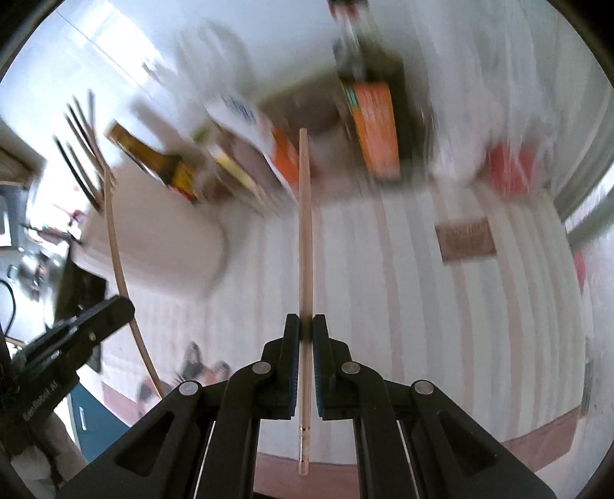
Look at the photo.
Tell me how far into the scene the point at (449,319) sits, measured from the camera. Somewhere near 22.0 centimetres.
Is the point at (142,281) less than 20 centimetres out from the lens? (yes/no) No
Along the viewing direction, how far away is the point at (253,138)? Estimated at 22.0 centimetres.
